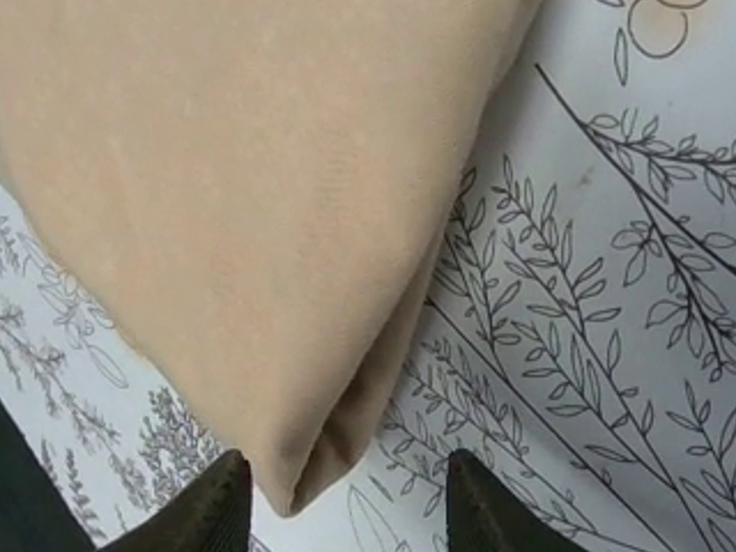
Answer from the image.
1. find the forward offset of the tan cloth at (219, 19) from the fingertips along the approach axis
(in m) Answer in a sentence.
The approach depth from the fingertips to the tan cloth at (219, 19) is about 0.054m.
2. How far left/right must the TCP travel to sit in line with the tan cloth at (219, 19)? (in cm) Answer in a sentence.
Lining my fingers up with the tan cloth at (219, 19) takes a sideways move of 2.1cm left.
